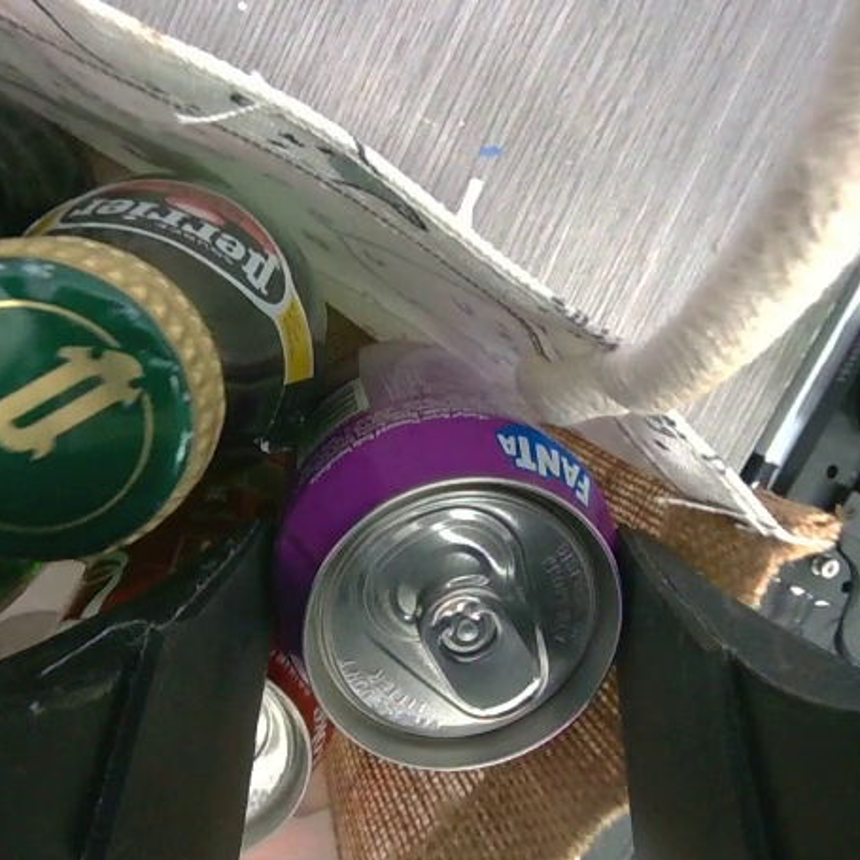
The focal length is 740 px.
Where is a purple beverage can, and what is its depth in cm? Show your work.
Pixel: (447, 571)
Edge pixels: (299, 471), (597, 688)
Size in the image = sqrt((597 - 299)**2 + (688 - 471)**2) = 369 px
Real size ~ 6.3 cm
Depth = focal length * real size / size in the image = 740 * 6.3 / 369 = 12.6 cm
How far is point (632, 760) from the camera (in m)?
0.121
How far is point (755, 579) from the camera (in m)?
0.121
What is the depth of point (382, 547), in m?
0.115
